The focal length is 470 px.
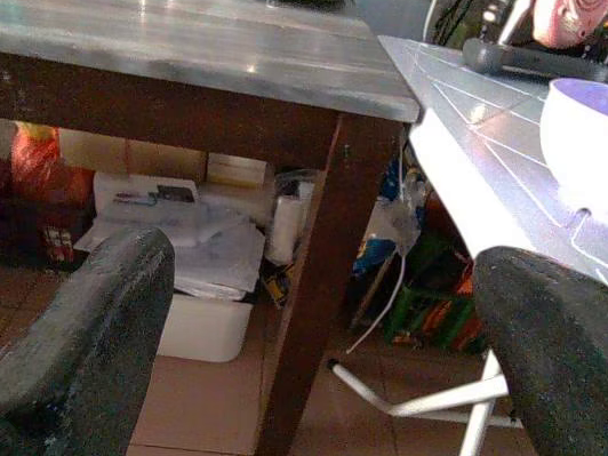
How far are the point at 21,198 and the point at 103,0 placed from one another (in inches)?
27.28

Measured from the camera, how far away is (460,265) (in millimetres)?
965

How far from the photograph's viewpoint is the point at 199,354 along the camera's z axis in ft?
3.272

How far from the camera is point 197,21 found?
524mm

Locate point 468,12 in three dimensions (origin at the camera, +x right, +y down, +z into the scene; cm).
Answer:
(30.2, -39.8, 85.8)

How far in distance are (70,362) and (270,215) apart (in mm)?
965

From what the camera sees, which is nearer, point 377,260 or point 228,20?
point 228,20

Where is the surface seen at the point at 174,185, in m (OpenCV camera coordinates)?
(-0.268, -0.088, 0.957)

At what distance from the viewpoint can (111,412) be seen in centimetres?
7.0

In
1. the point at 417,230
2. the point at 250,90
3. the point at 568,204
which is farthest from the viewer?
the point at 417,230

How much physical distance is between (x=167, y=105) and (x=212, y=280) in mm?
483

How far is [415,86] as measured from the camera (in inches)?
19.17

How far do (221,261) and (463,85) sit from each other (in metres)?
0.551

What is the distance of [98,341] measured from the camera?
64mm

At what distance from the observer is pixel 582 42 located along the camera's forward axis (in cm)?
67.6

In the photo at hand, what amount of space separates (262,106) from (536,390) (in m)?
0.379

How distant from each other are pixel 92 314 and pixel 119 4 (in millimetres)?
558

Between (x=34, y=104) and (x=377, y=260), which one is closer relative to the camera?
(x=34, y=104)

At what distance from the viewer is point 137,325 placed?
7.8 cm

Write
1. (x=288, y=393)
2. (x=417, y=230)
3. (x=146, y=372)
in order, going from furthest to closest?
1. (x=417, y=230)
2. (x=288, y=393)
3. (x=146, y=372)

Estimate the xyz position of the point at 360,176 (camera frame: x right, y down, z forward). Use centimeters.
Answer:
(5.7, -5.2, 47.3)

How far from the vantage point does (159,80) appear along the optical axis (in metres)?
0.404

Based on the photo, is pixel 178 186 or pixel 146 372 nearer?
pixel 146 372
